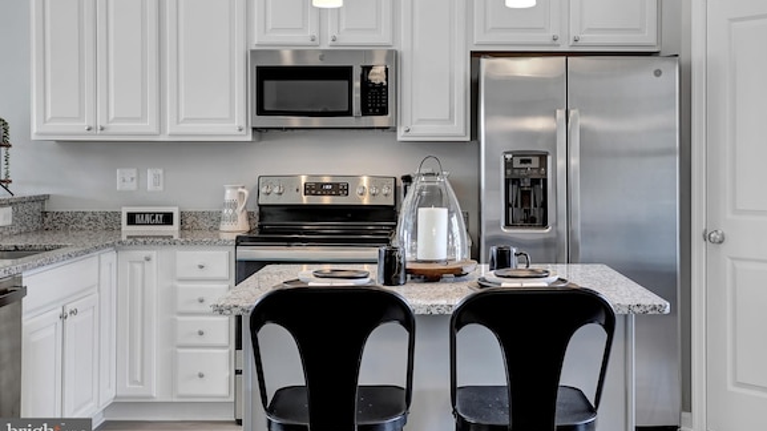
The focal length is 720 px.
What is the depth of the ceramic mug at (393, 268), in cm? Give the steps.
Edges: (391, 245), (391, 286)
True size ≈ 11.9 cm
Apparent size = 286 - 245 = 41 px
Depth = focal length · true size / apparent size = 720 · 11.9 / 41 = 209.0 cm
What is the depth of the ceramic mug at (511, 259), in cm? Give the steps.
Edges: (489, 259), (530, 256)
True size ≈ 13.1 cm
Apparent size = √((530 - 489)² + (259 - 256)²) = 41 px
Depth = focal length · true size / apparent size = 720 · 13.1 / 41 = 230.0 cm
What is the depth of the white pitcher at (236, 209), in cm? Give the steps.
Edges: (234, 185), (234, 233)
True size ≈ 25.0 cm
Apparent size = 233 - 185 = 48 px
Depth = focal length · true size / apparent size = 720 · 25.0 / 48 = 375.0 cm
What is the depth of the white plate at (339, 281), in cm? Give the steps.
Edges: (297, 278), (372, 278)
True size ≈ 21.3 cm
Apparent size = 372 - 297 = 75 px
Depth = focal length · true size / apparent size = 720 · 21.3 / 75 = 204.5 cm
